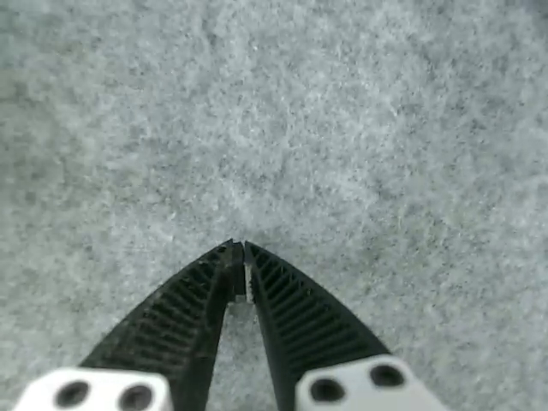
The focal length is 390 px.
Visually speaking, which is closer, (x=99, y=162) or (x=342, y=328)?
(x=342, y=328)

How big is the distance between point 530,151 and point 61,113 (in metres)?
0.154

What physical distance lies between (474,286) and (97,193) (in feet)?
0.431

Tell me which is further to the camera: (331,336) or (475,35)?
(475,35)

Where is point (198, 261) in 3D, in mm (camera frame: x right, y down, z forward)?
(-21, 18, 112)

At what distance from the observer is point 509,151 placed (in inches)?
5.33

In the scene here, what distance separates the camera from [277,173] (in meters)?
0.126

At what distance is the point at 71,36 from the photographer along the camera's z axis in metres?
0.113

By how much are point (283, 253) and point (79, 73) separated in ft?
0.273

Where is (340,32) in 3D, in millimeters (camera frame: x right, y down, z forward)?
(22, -53, 123)

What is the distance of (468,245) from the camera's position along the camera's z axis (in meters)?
0.137

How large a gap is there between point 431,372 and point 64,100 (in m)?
0.151

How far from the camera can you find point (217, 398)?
0.131 metres

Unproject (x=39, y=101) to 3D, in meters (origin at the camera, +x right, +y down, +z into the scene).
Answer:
(-0.067, -0.029, 0.114)

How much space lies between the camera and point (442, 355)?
140mm

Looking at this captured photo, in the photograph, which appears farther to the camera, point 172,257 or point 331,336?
point 172,257

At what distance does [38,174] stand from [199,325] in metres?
0.069

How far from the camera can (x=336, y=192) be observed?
0.423 feet

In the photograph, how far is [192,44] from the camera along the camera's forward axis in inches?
4.64

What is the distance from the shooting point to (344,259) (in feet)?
0.432
